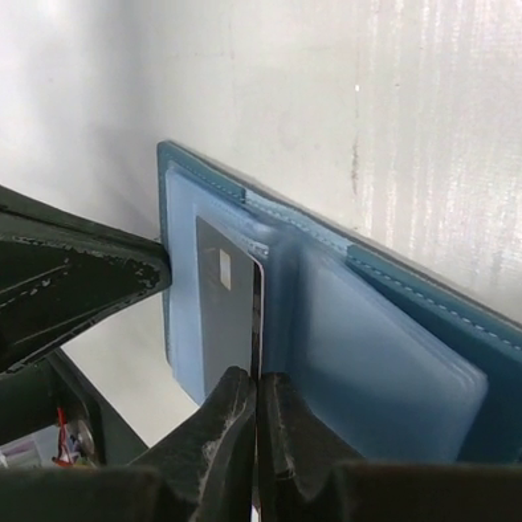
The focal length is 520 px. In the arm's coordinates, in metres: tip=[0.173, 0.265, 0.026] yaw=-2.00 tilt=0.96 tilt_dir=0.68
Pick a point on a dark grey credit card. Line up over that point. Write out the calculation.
Dark grey credit card: pixel (231, 272)
Spot straight below the gripper: (309, 356)
Offset right in the picture ≈ -0.022 m
Offset up in the picture ≈ 0.024 m
Picture right, in the arm's axes = (cos(yaw), sin(yaw)) = (cos(-2.00), sin(-2.00)) = (-0.416, -0.909)
Picture up, in the arm's axes = (-sin(yaw), cos(yaw)) = (0.909, -0.416)
Move = offset right × picture right + offset up × picture up = -0.022 × (-0.416, -0.909) + 0.024 × (0.909, -0.416) = (0.031, 0.010) m
New position = tip + move = (0.173, 0.265) + (0.031, 0.010) = (0.204, 0.275) m
Distance to move = √(0.031² + 0.010²) = 0.033 m
Lined up before moving (within 0.02 m)? 0.033 ≥ 0.02, so no
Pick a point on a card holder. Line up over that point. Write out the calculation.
Card holder: pixel (421, 376)
Spot straight below the gripper: (309, 356)
Offset right in the picture ≈ 0.046 m
Offset up in the picture ≈ 0.023 m, ignoring height (the point only appears below the landing spot because of the viewpoint)
Picture right, in the arm's axes = (cos(yaw), sin(yaw)) = (cos(-2.00), sin(-2.00)) = (-0.416, -0.909)
Picture up, in the arm's axes = (-sin(yaw), cos(yaw)) = (0.909, -0.416)
Move = offset right × picture right + offset up × picture up = 0.046 × (-0.416, -0.909) + 0.023 × (0.909, -0.416) = (0.002, -0.051) m
New position = tip + move = (0.173, 0.265) + (0.002, -0.051) = (0.175, 0.214) m
Distance to move = √(0.002² + (-0.051)²) = 0.051 m
Lined up before moving (within 0.02 m)? 0.051 ≥ 0.02, so no
